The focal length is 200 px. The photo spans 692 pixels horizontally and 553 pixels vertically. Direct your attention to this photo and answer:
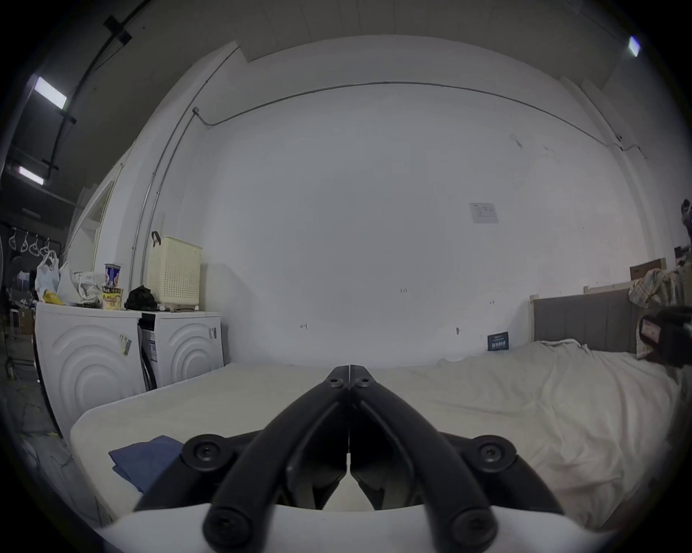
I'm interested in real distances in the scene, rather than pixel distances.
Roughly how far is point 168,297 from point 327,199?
51.13 inches

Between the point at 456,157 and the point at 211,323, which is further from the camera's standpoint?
the point at 456,157

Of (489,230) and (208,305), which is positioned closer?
(489,230)

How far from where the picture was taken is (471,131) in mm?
1324

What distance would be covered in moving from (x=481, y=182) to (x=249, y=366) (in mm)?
2072

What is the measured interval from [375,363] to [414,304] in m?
0.443

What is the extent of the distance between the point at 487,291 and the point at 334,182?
1.321 m

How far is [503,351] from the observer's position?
0.991m

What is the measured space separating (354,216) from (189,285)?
1.295m

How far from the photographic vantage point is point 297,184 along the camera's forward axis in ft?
4.802

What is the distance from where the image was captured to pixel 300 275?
1.350 meters

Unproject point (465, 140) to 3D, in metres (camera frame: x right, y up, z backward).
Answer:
(1.026, 1.180, -1.320)

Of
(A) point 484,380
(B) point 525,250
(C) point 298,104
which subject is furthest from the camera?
(C) point 298,104

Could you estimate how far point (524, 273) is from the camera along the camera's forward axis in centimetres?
111.7

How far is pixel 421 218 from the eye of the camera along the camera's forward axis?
1.288 metres

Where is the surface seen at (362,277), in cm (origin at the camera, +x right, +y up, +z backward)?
(10.2, -0.3, -128.7)

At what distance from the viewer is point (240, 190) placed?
1548 millimetres

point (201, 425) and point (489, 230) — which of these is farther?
point (489, 230)

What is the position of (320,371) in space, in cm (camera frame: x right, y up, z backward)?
(-14.5, -52.3, -105.3)

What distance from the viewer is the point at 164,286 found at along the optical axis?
0.983 meters

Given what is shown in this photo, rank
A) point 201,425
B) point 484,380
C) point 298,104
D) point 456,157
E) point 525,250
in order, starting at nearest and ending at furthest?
point 201,425
point 484,380
point 525,250
point 456,157
point 298,104

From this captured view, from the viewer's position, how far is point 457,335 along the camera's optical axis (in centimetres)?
114.6

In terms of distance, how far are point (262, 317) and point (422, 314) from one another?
3.493 feet
